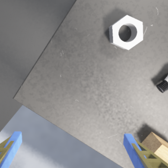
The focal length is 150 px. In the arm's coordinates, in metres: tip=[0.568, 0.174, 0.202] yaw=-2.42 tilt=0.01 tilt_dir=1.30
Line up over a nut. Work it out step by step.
Nut: pixel (135, 30)
Going straight down, the gripper lands at: (74, 90)
Offset right in the picture: about 0.081 m
Offset up in the picture: about 0.092 m
Picture right, in the arm's axes = (cos(yaw), sin(yaw)) = (cos(-2.42), sin(-2.42)) = (-0.751, -0.661)
Picture up, in the arm's axes = (-sin(yaw), cos(yaw)) = (0.661, -0.751)
Move = offset right * picture right + offset up * picture up = 0.081 * (-0.751, -0.661) + 0.092 * (0.661, -0.751) = (0.000, -0.123) m
Target = tip + move = (0.568, 0.174) + (0.000, -0.123) = (0.568, 0.051) m
Distance to move = sqrt(0.000^2 + (-0.123)^2) = 0.123 m
Lined up before the move (within 0.02 m)? 0.123 >= 0.02, so no
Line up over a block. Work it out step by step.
Block: pixel (163, 149)
Going straight down, the gripper lands at: (74, 90)
Offset right in the picture: about 0.129 m
Offset up in the picture: about -0.075 m
Picture right, in the arm's axes = (cos(yaw), sin(yaw)) = (cos(-2.42), sin(-2.42)) = (-0.751, -0.661)
Picture up, in the arm's axes = (-sin(yaw), cos(yaw)) = (0.661, -0.751)
Move = offset right * picture right + offset up * picture up = 0.129 * (-0.751, -0.661) + (-0.075) * (0.661, -0.751) = (-0.146, -0.029) m
Target = tip + move = (0.568, 0.174) + (-0.146, -0.029) = (0.422, 0.145) m
Distance to move = sqrt((-0.146)^2 + (-0.029)^2) = 0.149 m
Lined up before the move (within 0.02 m)? 0.149 >= 0.02, so no
